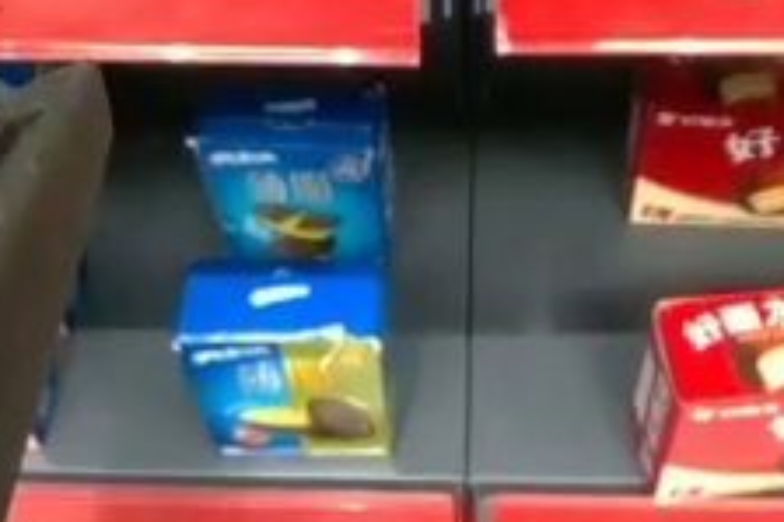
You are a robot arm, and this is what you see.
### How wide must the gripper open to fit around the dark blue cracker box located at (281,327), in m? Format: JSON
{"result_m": 0.097}

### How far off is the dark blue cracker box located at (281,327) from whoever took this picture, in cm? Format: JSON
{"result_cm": 53.4}

